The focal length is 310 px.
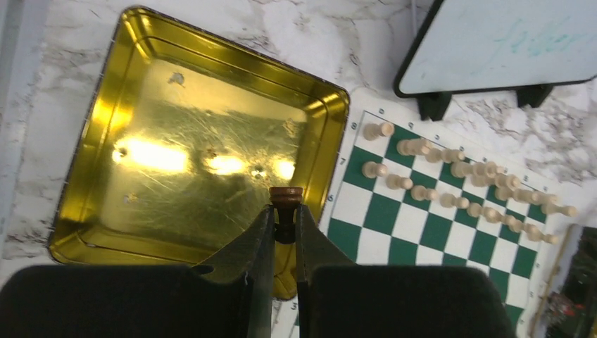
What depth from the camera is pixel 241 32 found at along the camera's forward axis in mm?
267

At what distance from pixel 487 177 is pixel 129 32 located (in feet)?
1.17

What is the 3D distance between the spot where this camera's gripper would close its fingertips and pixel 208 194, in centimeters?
13.2

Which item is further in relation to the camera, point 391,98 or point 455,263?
point 455,263

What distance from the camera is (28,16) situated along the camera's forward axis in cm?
23.0

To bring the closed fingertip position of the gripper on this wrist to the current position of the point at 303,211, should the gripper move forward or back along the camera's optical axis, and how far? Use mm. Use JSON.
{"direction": "back", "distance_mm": 20}

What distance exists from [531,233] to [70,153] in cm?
49.3

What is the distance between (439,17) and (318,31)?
108 mm

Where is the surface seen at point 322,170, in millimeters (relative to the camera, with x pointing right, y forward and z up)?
(18, 258, 2)

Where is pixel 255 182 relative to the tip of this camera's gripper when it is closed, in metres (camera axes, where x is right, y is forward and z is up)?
(-0.034, 0.122, 0.010)

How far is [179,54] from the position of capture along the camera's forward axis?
0.24m

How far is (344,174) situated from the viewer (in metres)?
0.30

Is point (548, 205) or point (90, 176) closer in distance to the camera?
point (90, 176)

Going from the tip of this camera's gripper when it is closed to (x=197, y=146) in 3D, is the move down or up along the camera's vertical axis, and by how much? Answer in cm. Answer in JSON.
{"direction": "up", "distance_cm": 4.0}

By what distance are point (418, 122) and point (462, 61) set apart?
2.83 inches

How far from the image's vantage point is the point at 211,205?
10.24 inches

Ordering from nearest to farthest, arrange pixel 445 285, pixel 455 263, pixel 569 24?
pixel 445 285, pixel 569 24, pixel 455 263

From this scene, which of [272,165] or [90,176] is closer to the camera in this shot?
[90,176]

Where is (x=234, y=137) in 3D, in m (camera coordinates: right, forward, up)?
(-0.058, 0.264, 0.030)

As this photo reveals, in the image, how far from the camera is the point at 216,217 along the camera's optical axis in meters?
0.26

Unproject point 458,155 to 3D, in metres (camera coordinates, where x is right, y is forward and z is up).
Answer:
(0.171, 0.331, 0.019)

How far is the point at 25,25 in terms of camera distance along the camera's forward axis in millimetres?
231

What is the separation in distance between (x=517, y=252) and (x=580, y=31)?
0.25 metres

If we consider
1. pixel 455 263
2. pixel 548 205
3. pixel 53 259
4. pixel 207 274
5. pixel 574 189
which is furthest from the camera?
pixel 574 189

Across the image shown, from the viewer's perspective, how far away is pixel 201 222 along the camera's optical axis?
0.26 metres

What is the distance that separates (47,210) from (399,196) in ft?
1.01

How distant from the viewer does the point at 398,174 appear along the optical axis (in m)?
0.31
